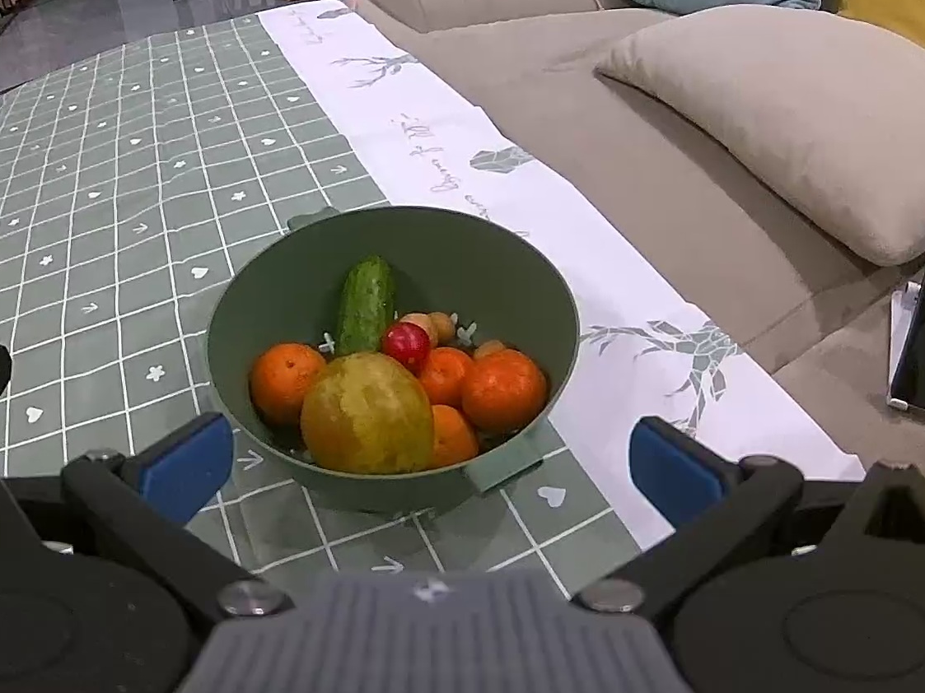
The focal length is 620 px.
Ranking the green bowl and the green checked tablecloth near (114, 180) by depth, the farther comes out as the green checked tablecloth.
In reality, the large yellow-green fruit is 6.0cm wide.
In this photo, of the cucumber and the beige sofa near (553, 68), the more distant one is the beige sofa.
